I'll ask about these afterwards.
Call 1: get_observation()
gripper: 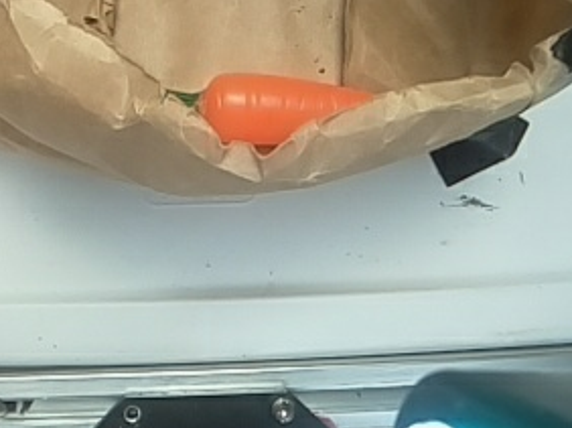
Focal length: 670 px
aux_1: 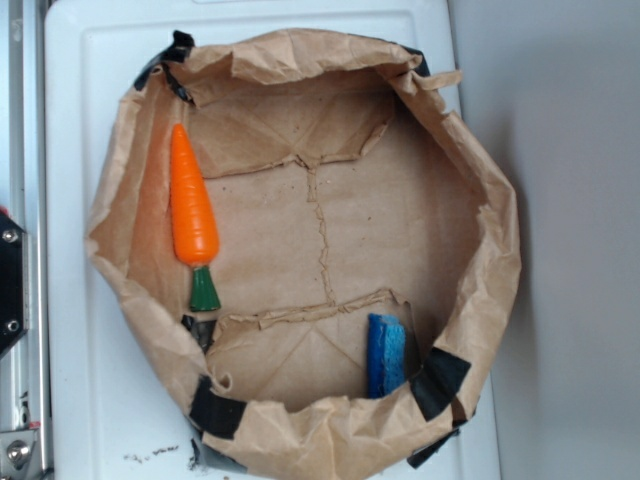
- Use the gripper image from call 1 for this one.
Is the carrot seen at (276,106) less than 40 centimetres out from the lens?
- yes
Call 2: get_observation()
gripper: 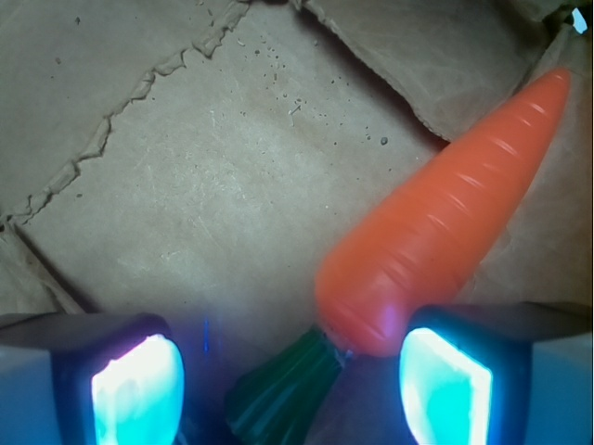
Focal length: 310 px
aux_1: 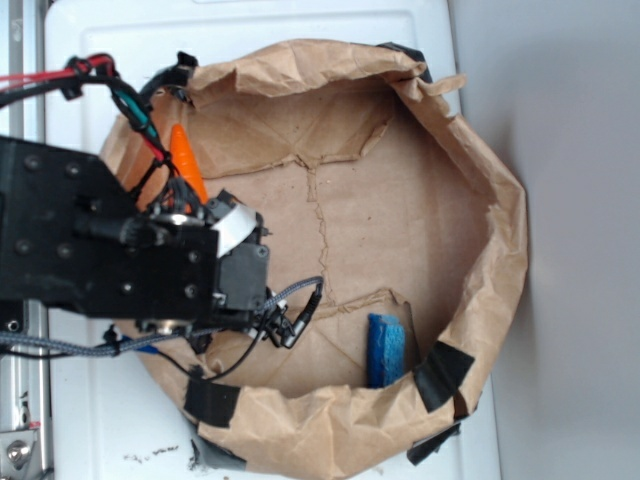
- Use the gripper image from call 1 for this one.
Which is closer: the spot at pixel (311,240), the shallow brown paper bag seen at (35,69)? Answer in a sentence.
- The nearer one is the shallow brown paper bag seen at (35,69).
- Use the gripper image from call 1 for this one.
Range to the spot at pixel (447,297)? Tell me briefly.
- 30.0 centimetres, roughly.
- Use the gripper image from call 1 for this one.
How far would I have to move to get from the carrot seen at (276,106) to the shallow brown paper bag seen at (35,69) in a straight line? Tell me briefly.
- 12.5 centimetres or so.
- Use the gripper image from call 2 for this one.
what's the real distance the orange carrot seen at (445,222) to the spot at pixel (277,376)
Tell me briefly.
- Roughly 5.4 centimetres in a straight line.
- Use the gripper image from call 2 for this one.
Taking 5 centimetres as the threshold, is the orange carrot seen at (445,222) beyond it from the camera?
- yes
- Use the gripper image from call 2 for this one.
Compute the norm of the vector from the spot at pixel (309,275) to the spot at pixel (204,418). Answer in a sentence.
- The distance is about 4.8 centimetres.
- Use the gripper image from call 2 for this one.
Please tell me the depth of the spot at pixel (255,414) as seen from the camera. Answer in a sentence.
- I'd say 7.0 centimetres.
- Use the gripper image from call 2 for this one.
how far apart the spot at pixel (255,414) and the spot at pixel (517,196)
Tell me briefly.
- Looks like 8.2 centimetres.
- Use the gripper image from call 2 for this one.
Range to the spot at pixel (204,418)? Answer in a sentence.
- I'd say 7.9 centimetres.
